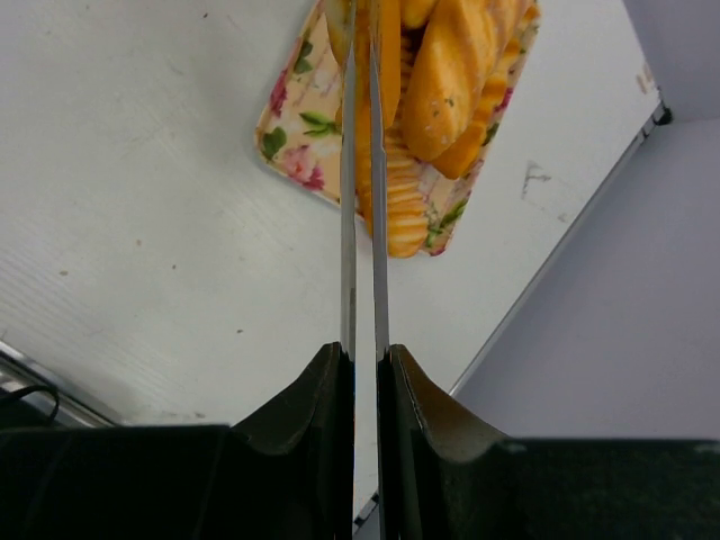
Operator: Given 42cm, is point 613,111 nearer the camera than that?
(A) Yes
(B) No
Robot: (B)
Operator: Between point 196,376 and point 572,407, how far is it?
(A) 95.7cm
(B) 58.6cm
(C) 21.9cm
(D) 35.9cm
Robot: (D)
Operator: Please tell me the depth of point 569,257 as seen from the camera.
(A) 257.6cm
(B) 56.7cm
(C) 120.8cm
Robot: (B)
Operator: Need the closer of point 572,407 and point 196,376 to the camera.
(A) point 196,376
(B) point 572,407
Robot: (A)
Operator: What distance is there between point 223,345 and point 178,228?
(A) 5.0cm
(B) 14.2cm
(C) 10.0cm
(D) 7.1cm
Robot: (C)
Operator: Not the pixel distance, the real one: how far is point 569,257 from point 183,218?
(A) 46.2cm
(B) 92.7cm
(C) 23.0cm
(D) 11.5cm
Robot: (A)
